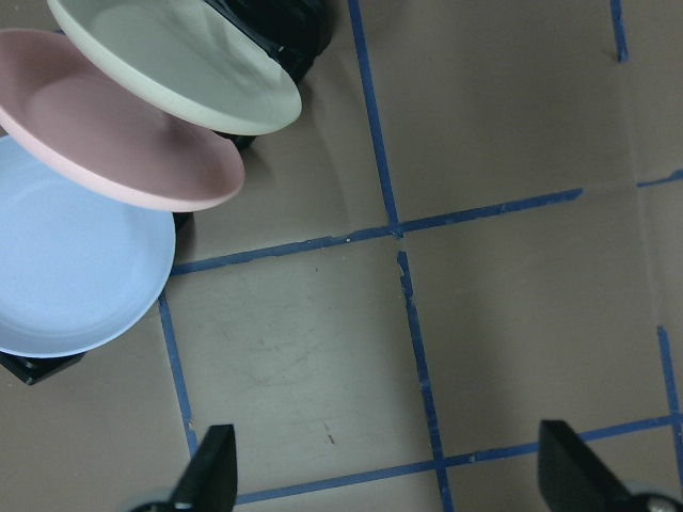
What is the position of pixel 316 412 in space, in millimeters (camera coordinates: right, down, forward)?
(-28, 155, 498)

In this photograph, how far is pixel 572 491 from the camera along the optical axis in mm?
125

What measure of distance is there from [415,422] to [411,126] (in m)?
0.29

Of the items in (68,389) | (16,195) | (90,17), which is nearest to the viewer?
(90,17)

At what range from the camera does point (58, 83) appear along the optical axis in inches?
13.49

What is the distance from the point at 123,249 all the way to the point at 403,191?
27.5cm

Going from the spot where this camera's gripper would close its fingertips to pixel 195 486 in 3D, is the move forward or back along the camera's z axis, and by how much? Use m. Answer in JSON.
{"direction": "back", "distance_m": 0.047}

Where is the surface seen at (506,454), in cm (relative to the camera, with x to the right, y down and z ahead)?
(16.4, 19.9, 50.0)

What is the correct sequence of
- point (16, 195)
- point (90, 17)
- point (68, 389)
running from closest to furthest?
1. point (90, 17)
2. point (16, 195)
3. point (68, 389)

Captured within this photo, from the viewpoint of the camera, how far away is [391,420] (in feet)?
1.64

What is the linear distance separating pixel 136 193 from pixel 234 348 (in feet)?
0.78

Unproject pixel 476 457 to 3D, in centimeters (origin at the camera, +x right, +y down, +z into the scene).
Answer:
(13.4, 20.2, 50.1)

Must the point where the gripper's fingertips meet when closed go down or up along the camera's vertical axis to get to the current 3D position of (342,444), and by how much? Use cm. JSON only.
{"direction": "down", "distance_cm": 13.1}

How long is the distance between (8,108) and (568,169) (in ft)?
1.50

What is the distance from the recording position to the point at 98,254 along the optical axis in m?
0.47

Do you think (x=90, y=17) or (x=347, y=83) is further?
(x=347, y=83)

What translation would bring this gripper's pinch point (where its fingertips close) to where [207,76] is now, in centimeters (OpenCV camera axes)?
(-11.0, -18.8, 19.4)

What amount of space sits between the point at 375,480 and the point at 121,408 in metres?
0.27

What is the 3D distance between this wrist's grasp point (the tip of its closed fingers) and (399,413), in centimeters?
35.5

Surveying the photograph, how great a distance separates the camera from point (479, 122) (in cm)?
47.9

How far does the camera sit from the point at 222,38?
420mm

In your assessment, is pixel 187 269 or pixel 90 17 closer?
pixel 90 17

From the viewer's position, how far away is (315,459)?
50.1 centimetres

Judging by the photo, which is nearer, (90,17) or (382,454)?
(90,17)

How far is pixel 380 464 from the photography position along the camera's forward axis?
502 mm

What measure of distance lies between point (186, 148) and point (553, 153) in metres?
0.34

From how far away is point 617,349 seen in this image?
1.613 ft
